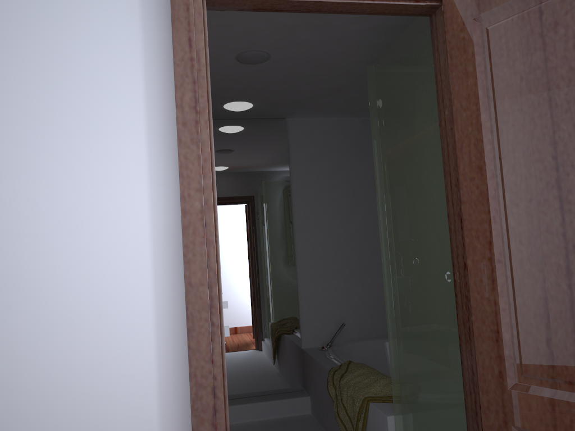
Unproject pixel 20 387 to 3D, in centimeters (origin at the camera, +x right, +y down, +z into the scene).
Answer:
(-63, 41, 118)

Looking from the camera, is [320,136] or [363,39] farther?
[320,136]

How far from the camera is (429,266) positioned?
1.90 meters

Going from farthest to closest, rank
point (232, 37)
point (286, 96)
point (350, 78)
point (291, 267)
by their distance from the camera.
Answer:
point (291, 267) → point (286, 96) → point (350, 78) → point (232, 37)

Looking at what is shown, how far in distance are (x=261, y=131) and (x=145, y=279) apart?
292 cm

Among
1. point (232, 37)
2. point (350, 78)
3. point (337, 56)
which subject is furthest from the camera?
point (350, 78)

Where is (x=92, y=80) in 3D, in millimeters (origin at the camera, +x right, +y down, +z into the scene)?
(-496, -344, 1270)

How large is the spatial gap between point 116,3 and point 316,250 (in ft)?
9.73

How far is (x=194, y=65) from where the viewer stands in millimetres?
1270

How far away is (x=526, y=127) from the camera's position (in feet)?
4.03

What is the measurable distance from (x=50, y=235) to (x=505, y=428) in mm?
1243

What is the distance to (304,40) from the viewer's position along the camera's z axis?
8.59 feet

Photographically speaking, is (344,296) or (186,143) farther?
(344,296)

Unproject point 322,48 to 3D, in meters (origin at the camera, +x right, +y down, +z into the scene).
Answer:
(0.19, -0.92, 2.74)

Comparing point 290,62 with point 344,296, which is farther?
point 344,296

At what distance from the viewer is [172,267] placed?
127cm

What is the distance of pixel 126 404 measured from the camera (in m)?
1.22

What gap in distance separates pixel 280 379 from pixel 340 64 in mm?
2392

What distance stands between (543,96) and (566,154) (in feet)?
0.50

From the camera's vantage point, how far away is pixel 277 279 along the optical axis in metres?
3.96

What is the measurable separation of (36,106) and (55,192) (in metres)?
0.22

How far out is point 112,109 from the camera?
127 cm

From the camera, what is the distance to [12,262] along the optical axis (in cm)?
120
